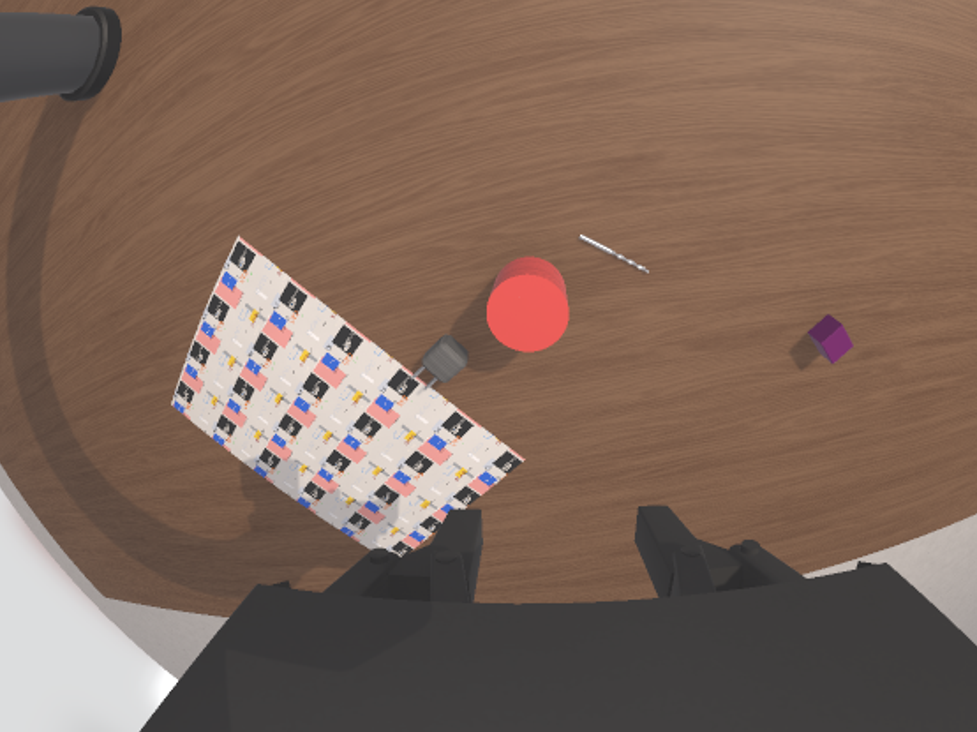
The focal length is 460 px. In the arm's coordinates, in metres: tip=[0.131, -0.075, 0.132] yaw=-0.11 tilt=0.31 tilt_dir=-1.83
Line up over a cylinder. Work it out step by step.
Cylinder: pixel (528, 306)
Spot straight below the gripper: (552, 312)
Gap right in the picture ≈ -0.015 m
Gap up in the picture ≈ 0.004 m
Picture right, in the arm's axes = (cos(yaw), sin(yaw)) = (cos(-0.11), sin(-0.11)) = (0.994, -0.110)
Picture up, in the arm's axes = (-sin(yaw), cos(yaw)) = (0.110, 0.994)
Move = gap right × picture right + gap up × picture up = -0.015 × (0.994, -0.110) + 0.004 × (0.110, 0.994) = (-0.014, 0.006) m
Target = tip + move = (0.131, -0.075) + (-0.014, 0.006) = (0.117, -0.069) m
Length of the move = √((-0.014)² + 0.006²) = 0.015 m
Lined up to begin with (within 0.02 m)? 0.015 < 0.02, so yes
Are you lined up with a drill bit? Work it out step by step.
Drill bit: pixel (611, 251)
Spot straight below the gripper: (552, 312)
Gap right in the picture ≈ 0.039 m
Gap up in the picture ≈ 0.029 m
Picture right, in the arm's axes = (cos(yaw), sin(yaw)) = (cos(-0.11), sin(-0.11)) = (0.994, -0.110)
Picture up, in the arm's axes = (-sin(yaw), cos(yaw)) = (0.110, 0.994)
Move = gap right × picture right + gap up × picture up = 0.039 × (0.994, -0.110) + 0.029 × (0.110, 0.994) = (0.042, 0.025) m
Target = tip + move = (0.131, -0.075) + (0.042, 0.025) = (0.173, -0.050) m
Length of the move = √(0.042² + 0.025²) = 0.049 m
Lined up (within 0.02 m)? 0.049 ≥ 0.02, so no
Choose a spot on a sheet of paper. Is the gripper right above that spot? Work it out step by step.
Sheet of paper: pixel (330, 411)
Spot straight below the gripper: (552, 312)
Gap right in the picture ≈ -0.185 m
Gap up in the picture ≈ -0.102 m
Picture right, in the arm's axes = (cos(yaw), sin(yaw)) = (cos(-0.11), sin(-0.11)) = (0.994, -0.110)
Picture up, in the arm's axes = (-sin(yaw), cos(yaw)) = (0.110, 0.994)
Move = gap right × picture right + gap up × picture up = -0.185 × (0.994, -0.110) + (-0.102) × (0.110, 0.994) = (-0.195, -0.081) m
Target = tip + move = (0.131, -0.075) + (-0.195, -0.081) = (-0.064, -0.156) m
Length of the move = √((-0.195)² + (-0.081)²) = 0.211 m
Lined up (within 0.02 m)? 0.211 ≥ 0.02, so no
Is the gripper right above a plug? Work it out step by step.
Plug: pixel (443, 360)
Spot straight below the gripper: (552, 312)
Gap right in the picture ≈ -0.075 m
Gap up in the picture ≈ -0.043 m
Picture right, in the arm's axes = (cos(yaw), sin(yaw)) = (cos(-0.11), sin(-0.11)) = (0.994, -0.110)
Picture up, in the arm's axes = (-sin(yaw), cos(yaw)) = (0.110, 0.994)
Move = gap right × picture right + gap up × picture up = -0.075 × (0.994, -0.110) + (-0.043) × (0.110, 0.994) = (-0.079, -0.034) m
Target = tip + move = (0.131, -0.075) + (-0.079, -0.034) = (0.052, -0.109) m
Length of the move = √((-0.079)² + (-0.034)²) = 0.086 m
Lined up (within 0.02 m)? 0.086 ≥ 0.02, so no
